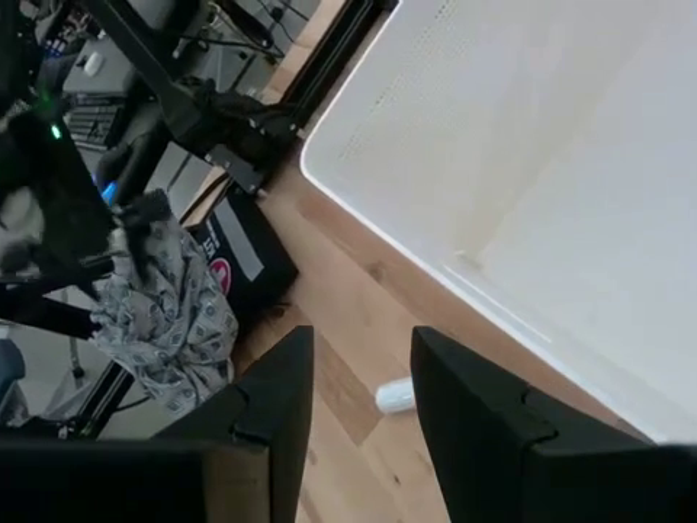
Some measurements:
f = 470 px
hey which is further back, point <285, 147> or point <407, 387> point <285, 147>
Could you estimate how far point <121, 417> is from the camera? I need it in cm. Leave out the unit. 76.4
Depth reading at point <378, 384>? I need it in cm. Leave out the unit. 47.5
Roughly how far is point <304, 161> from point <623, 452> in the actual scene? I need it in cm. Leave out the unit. 28.1
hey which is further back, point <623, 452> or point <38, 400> point <38, 400>
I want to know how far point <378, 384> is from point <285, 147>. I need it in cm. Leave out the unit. 41.4
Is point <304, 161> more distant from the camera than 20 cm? yes
